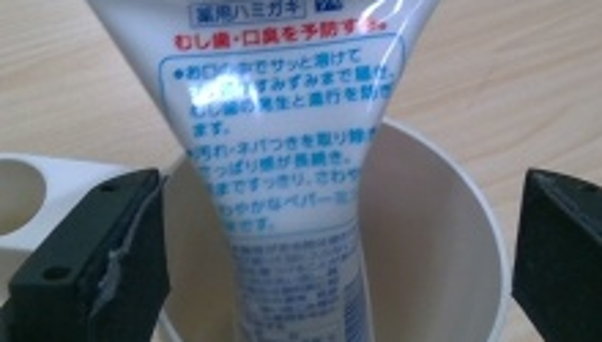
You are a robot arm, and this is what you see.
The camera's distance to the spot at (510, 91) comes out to 30 cm.
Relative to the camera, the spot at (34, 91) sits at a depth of 26 cm.
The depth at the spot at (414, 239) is 16 cm.
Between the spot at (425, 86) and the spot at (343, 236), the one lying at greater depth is the spot at (425, 86).
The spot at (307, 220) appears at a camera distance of 10 cm.
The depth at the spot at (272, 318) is 12 cm.
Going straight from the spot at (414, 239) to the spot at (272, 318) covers 5 cm.
